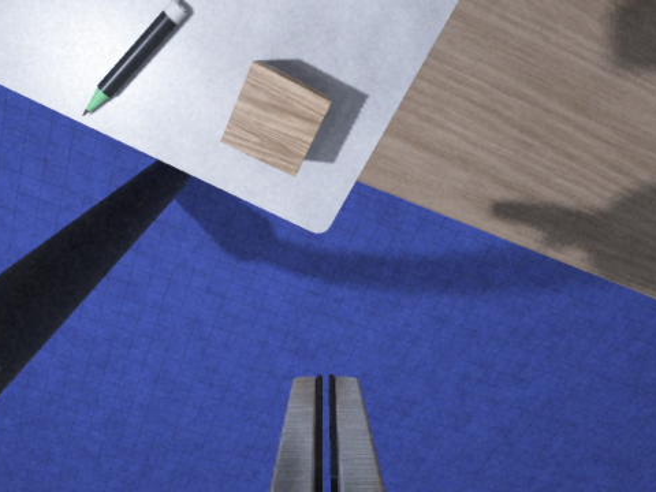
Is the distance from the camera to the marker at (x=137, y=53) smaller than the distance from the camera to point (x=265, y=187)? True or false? true
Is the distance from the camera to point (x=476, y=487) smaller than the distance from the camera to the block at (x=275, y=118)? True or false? false
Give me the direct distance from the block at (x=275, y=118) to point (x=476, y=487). approx 171.5 cm
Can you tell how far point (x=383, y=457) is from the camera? 150.7 cm or so.
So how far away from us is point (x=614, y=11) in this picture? It's 32.1 cm away.
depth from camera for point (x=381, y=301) Around 125.5 cm.
